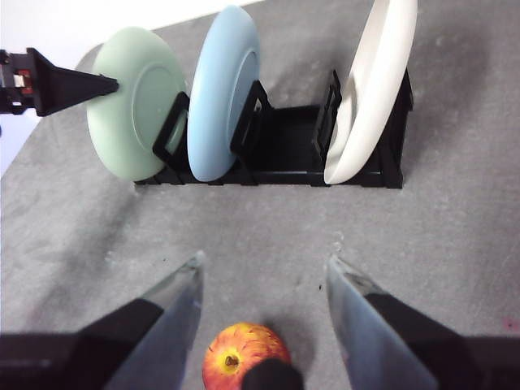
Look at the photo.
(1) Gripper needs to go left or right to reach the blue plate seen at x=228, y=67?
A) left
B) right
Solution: A)
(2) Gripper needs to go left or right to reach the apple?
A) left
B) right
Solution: A)
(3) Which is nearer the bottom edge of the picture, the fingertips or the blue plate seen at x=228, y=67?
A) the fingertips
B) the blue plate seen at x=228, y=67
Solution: A)
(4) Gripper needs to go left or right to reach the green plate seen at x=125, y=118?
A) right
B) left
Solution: B)
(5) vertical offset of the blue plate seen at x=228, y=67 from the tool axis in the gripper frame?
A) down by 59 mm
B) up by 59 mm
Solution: B)
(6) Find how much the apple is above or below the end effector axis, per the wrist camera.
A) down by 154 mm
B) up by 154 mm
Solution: A)
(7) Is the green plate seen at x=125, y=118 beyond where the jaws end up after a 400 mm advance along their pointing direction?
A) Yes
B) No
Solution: B)
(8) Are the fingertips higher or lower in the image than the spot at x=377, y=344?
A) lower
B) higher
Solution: B)
